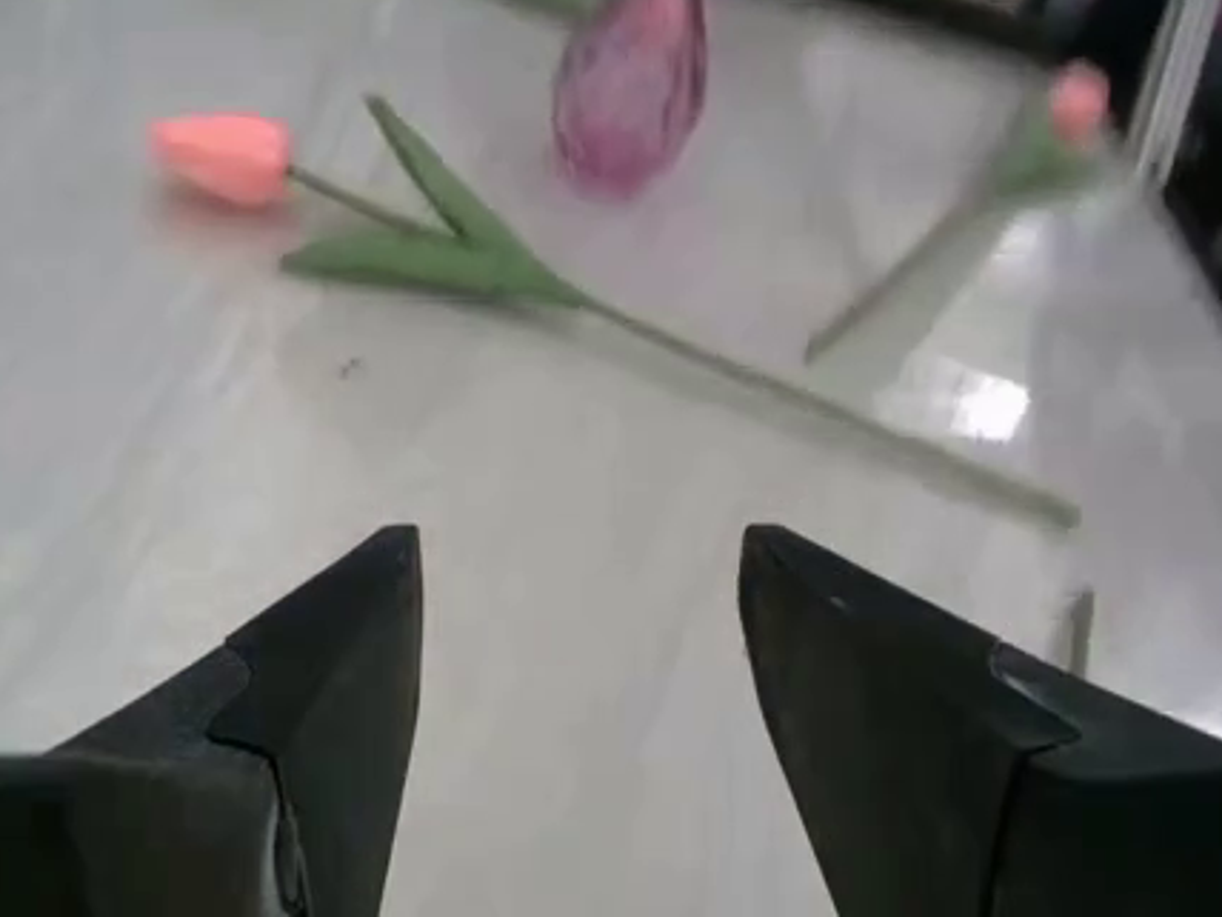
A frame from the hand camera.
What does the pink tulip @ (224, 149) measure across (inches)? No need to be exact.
Approx. 1 inch.
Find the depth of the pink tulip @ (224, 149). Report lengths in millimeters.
Approx. 303 millimeters.
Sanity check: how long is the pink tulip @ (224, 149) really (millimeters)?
Approx. 42 millimeters.
